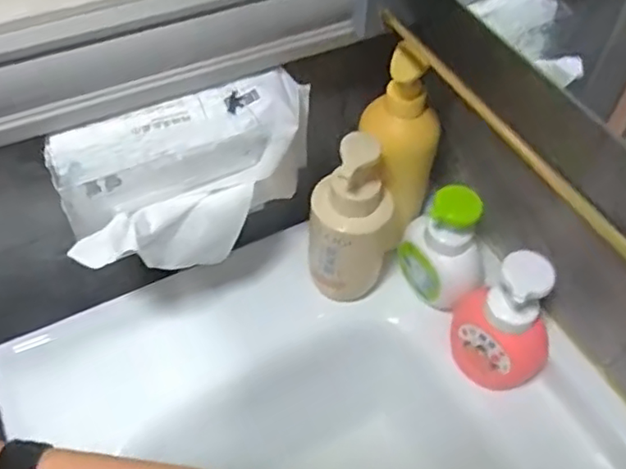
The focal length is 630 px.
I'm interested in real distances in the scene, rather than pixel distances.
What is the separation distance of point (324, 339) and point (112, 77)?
1.095ft

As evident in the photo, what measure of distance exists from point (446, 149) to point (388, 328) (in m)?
0.205

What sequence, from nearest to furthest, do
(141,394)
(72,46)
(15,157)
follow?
(72,46) < (15,157) < (141,394)

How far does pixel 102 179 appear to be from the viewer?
49.7 cm

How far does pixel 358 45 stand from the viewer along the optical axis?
23.21 inches

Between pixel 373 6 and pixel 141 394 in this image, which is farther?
pixel 141 394

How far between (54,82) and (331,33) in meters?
0.240

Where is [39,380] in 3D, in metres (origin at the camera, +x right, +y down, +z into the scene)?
(-0.263, 0.141, 0.613)

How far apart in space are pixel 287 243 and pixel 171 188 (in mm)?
202

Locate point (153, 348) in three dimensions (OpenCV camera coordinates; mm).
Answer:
(-163, 116, 650)

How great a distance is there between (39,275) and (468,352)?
44.2cm

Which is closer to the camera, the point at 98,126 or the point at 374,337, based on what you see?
the point at 98,126

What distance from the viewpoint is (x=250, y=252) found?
708 mm

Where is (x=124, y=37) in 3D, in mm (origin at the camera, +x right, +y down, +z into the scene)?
(-146, -152, 487)

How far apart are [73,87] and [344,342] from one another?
361 millimetres

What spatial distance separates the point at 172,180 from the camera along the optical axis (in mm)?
533

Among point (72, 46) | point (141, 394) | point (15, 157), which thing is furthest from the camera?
point (141, 394)

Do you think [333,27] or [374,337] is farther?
[374,337]

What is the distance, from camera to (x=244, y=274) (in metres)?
0.694

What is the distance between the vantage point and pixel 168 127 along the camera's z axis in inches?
20.82

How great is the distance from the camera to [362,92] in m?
0.630

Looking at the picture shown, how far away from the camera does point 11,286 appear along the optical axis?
2.154 feet

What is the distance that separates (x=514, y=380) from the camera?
0.620 meters
